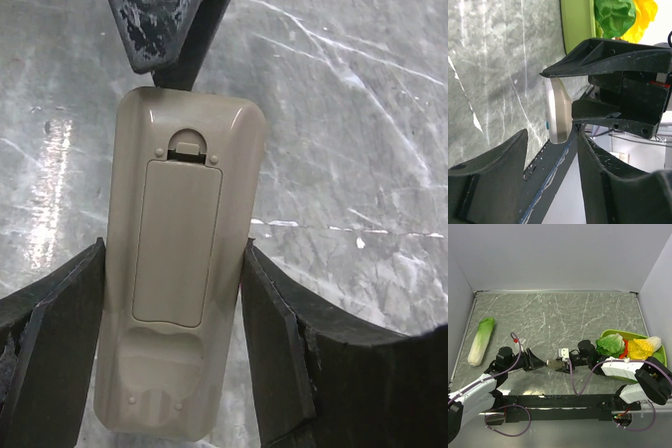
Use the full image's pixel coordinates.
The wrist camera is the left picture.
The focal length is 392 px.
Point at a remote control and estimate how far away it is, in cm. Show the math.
Location: (179, 269)
Edge pixels: (106, 255), (239, 273)
Size in pixels = sqrt((239 - 106)**2 + (273 - 255)**2) = 134 px
Actual size ~ 4.6 cm
Distance = focal length * actual size / size in pixels = 392 * 4.6 / 134 = 13.5 cm
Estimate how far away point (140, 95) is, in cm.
12.4
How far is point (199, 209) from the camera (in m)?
0.125
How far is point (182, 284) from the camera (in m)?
0.130
